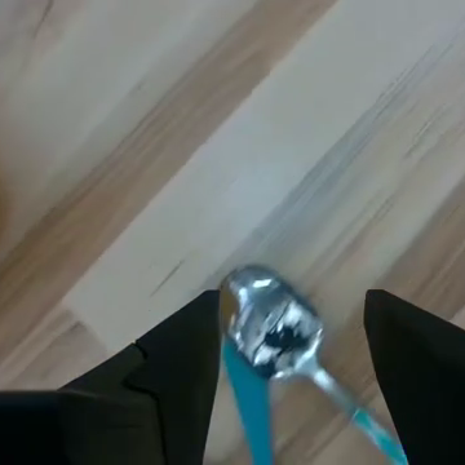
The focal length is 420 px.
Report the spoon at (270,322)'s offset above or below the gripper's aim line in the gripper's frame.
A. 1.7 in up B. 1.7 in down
B
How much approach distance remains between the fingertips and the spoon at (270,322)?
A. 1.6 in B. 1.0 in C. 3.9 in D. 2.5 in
D
